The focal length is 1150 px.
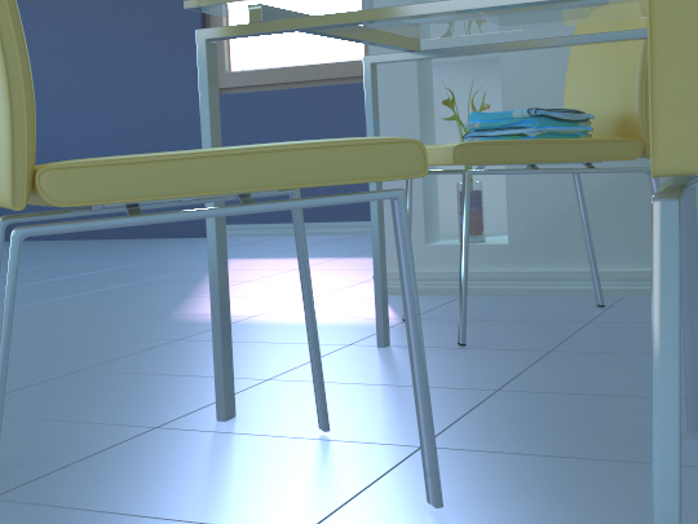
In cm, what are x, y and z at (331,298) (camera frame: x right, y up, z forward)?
(-5, -9, 302)

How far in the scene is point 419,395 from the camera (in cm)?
118

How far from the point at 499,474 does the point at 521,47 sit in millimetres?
959

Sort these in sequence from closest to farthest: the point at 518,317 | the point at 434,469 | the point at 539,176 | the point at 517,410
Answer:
the point at 434,469, the point at 517,410, the point at 518,317, the point at 539,176

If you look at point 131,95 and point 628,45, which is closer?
point 628,45

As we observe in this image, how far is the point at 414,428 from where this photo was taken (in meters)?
1.55

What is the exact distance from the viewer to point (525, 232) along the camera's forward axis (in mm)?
2887

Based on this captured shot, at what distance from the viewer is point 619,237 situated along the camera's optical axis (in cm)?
280

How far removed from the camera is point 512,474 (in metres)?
1.32

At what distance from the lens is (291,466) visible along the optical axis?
1.38 meters

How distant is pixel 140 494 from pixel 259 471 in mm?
152

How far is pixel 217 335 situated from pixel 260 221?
4.03 meters

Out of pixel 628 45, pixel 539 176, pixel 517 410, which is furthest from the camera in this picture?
pixel 539 176

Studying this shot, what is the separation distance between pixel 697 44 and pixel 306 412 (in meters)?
0.84

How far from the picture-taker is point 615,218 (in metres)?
2.80

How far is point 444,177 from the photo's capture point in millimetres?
3324

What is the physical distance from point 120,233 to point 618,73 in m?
4.00

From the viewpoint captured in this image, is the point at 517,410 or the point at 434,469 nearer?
the point at 434,469

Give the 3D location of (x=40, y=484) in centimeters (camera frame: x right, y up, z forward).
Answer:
(-36, -26, 133)

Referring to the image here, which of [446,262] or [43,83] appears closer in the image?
[446,262]

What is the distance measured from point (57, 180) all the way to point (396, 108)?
200 cm

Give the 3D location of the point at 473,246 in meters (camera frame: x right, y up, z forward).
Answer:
(0.31, 0.04, 2.94)

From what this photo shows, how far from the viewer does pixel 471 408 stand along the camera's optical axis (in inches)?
65.4
